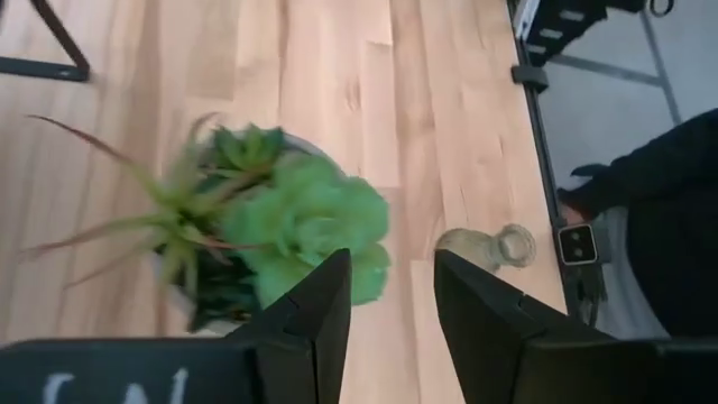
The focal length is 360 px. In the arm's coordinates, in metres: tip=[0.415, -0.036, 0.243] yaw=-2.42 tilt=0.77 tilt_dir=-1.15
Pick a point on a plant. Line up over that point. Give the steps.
Plant: pixel (281, 225)
Where the gripper would land: (300, 324)
Offset right in the image ≈ -0.032 m
Offset up in the image ≈ 0.038 m
Image right, in the arm's axes = (cos(yaw), sin(yaw)) = (cos(-2.42), sin(-2.42)) = (-0.751, -0.661)
Image up, in the arm's axes = (-sin(yaw), cos(yaw)) = (0.661, -0.751)
Move = offset right × image right + offset up × image up = -0.032 × (-0.751, -0.661) + 0.038 × (0.661, -0.751) = (0.049, -0.007) m
Target = tip + move = (0.415, -0.036) + (0.049, -0.007) = (0.464, -0.043) m
Distance to move = √(0.049² + (-0.007)²) = 0.049 m
Lined up to begin with (within 0.02 m)? 0.049 ≥ 0.02, so no
